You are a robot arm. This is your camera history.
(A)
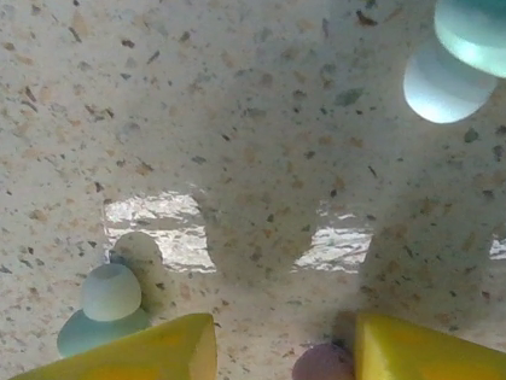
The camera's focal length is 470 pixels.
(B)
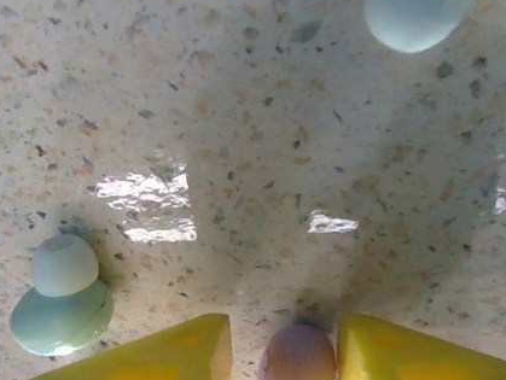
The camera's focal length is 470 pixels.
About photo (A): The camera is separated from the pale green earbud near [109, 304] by 3.9 in.
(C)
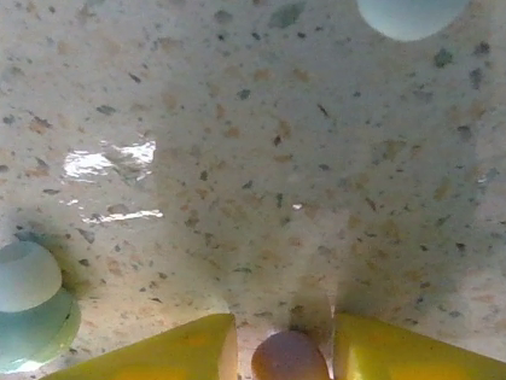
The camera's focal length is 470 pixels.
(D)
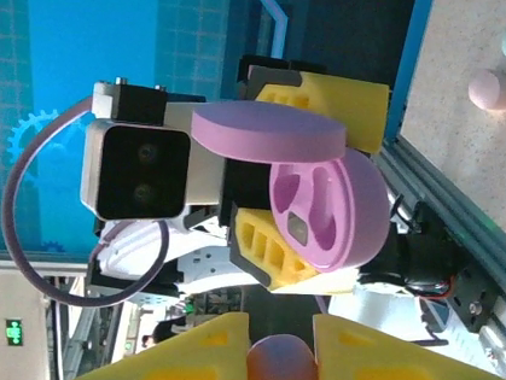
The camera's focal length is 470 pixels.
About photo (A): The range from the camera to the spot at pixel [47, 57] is 3.4 in.
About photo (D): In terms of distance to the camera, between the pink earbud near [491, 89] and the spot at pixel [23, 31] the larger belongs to the spot at pixel [23, 31].
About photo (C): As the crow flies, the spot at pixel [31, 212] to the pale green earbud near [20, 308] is 0.6 in.
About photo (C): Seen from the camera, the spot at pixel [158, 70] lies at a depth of 2.6 in.
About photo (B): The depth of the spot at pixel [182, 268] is 3.9 in.
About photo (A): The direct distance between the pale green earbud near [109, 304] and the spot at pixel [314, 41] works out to 2.6 in.
